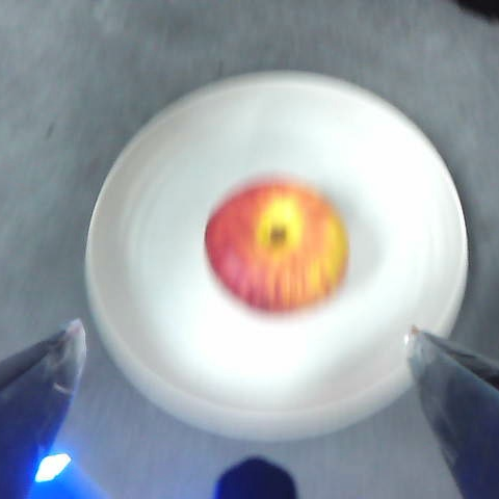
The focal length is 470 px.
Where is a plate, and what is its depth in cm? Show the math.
Pixel: (238, 371)
Edges: (86, 255), (466, 255)
Apparent size = 466 - 86 = 380 px
Physical size: about 20.1 cm
Depth = focal length * physical size / apparent size = 470 * 20.1 / 380 = 24.9 cm
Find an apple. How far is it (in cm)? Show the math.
Pixel: (276, 236)
Edges: (212, 267), (342, 223)
Apparent size = sqrt((342 - 212)^2 + (267 - 223)^2) = 137 px
Physical size: about 6.1 cm
Depth = focal length * physical size / apparent size = 470 * 6.1 / 137 = 20.9 cm
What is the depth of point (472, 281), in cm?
25.1
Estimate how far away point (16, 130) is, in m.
0.318
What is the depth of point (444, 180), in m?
0.243
